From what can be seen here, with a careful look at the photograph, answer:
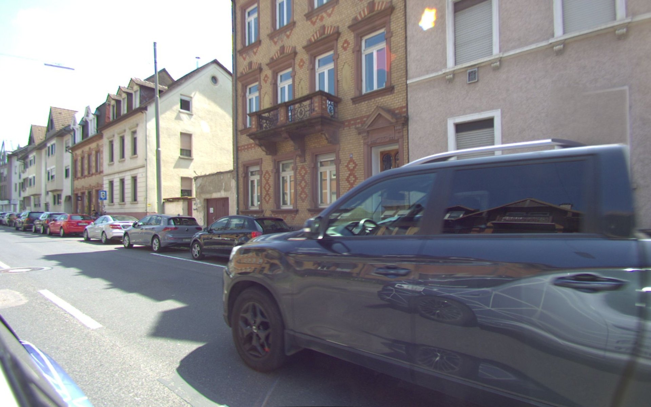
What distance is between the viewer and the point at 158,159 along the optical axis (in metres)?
20.8

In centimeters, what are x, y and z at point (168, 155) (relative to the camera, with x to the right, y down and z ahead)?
(-1090, -323, 2422)

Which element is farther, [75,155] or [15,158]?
[15,158]

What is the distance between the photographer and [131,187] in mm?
24676

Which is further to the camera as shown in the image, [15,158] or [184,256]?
[15,158]

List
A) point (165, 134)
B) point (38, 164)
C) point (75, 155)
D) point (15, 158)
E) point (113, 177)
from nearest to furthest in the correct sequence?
1. point (165, 134)
2. point (113, 177)
3. point (75, 155)
4. point (38, 164)
5. point (15, 158)

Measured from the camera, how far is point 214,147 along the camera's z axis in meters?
27.0

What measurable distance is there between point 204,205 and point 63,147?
99.4 feet

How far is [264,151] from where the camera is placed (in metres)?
13.8

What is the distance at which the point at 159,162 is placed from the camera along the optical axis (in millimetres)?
20790

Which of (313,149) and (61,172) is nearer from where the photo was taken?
(313,149)

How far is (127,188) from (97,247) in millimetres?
11373

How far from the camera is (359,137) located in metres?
11.3

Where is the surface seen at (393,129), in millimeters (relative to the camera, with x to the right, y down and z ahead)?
(2274, -2210, 10491)

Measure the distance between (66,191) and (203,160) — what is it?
21046mm

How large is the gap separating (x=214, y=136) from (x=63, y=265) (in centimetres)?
1865

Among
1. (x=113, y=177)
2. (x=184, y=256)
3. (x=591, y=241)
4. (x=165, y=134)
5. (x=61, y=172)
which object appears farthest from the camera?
(x=61, y=172)

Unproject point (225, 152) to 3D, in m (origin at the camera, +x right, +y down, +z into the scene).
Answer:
(-7.77, -3.95, 27.84)

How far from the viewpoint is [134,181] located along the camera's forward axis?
81.4 feet

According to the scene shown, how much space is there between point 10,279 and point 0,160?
7260cm

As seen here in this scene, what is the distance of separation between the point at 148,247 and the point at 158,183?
12010 mm

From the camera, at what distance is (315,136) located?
500 inches

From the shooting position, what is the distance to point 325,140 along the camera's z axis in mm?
12356
